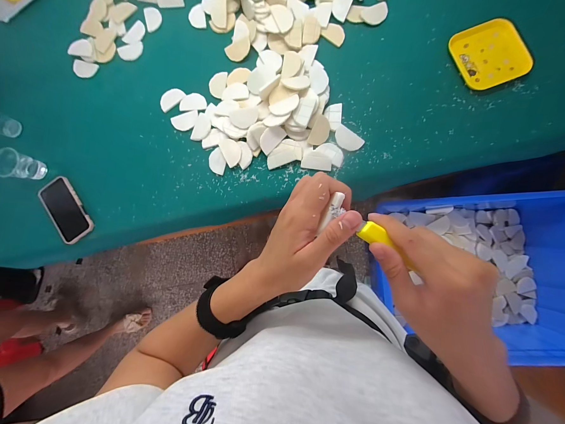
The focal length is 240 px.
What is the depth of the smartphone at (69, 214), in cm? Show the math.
Edge pixels: (49, 182), (82, 238)
Real size across the view ≈ 16.0 cm
Apparent size = √((82 − 49)² + (238 − 182)²) = 65 px
Distance from the camera = focal length × real size ÷ apparent size = 240 × 16.0 ÷ 65 = 59.1 cm
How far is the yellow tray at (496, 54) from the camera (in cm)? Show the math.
Edge pixels: (458, 70), (524, 43)
Real size across the view ≈ 16.2 cm
Apparent size = √((524 − 458)² + (70 − 43)²) = 71 px
Distance from the camera = focal length × real size ÷ apparent size = 240 × 16.2 ÷ 71 = 54.8 cm
